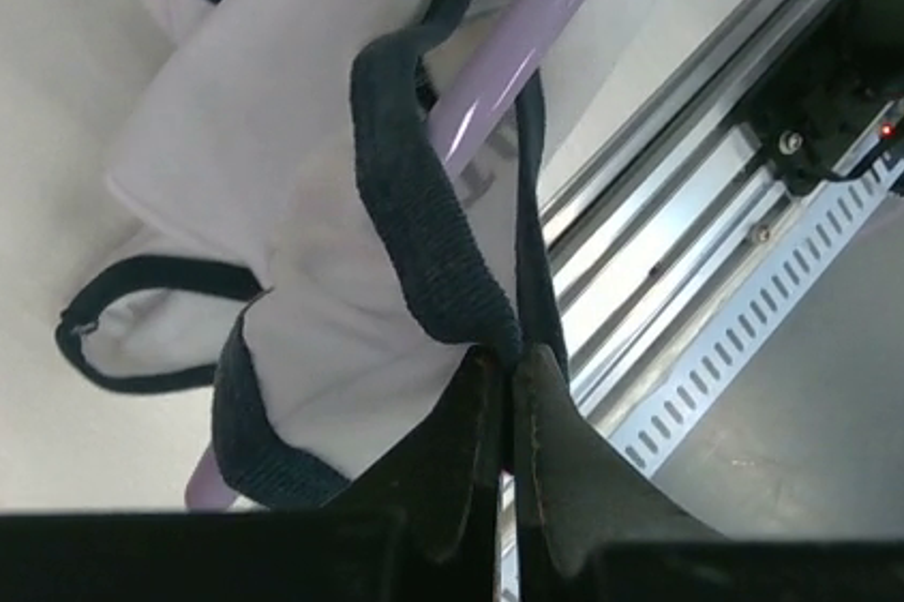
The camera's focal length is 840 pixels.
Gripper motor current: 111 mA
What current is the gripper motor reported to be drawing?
The gripper motor is reported to be drawing 111 mA.
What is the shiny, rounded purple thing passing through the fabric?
A purple rod or hanger bar
The distance from the gripper fingertips to the white cloth at (x=290, y=144) is what?
Around 16.1 cm to the white cloth at (x=290, y=144).
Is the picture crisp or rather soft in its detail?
The picture is rather soft, with little fine detail.
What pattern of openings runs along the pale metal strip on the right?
It has a row of evenly spaced narrow slots.
